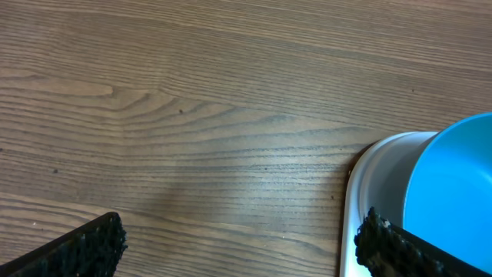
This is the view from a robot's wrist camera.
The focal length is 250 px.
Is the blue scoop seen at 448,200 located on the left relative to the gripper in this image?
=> no
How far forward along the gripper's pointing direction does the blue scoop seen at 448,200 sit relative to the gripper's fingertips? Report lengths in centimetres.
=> 10.2 cm
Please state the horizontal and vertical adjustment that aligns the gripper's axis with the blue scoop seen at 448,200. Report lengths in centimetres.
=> 17.9 cm to the right; 7.3 cm down
